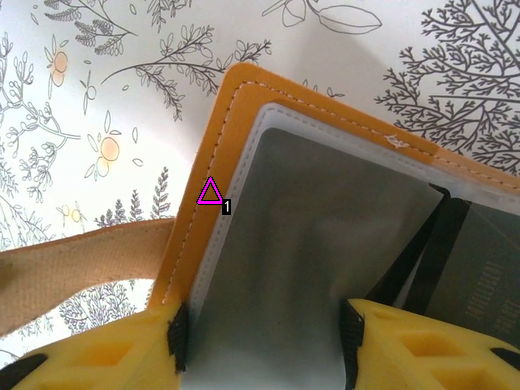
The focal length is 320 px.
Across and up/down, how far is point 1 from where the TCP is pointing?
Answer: 1.4 cm left / 4.0 cm up.
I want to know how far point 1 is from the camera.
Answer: 7.8 cm.
